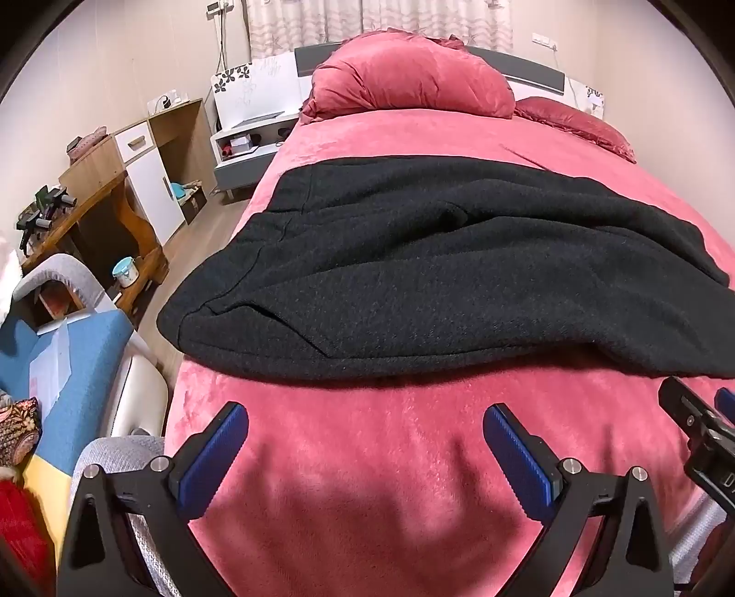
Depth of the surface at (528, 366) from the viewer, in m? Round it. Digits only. 0.17
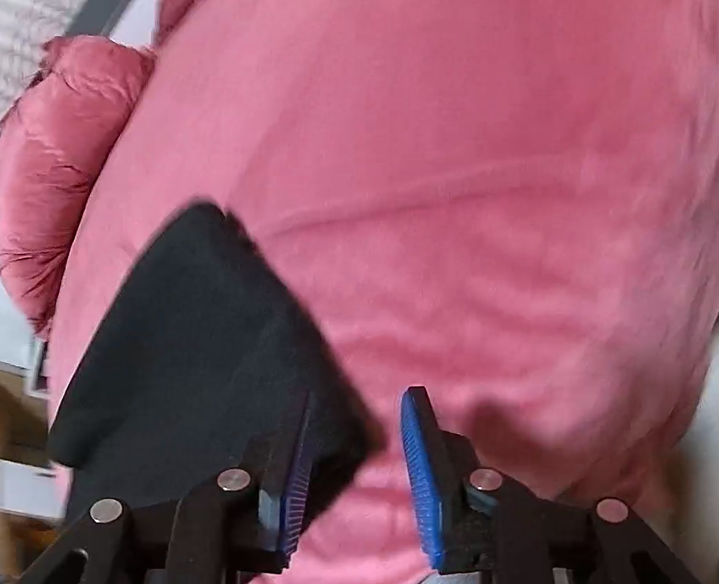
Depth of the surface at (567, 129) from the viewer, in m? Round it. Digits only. 0.16
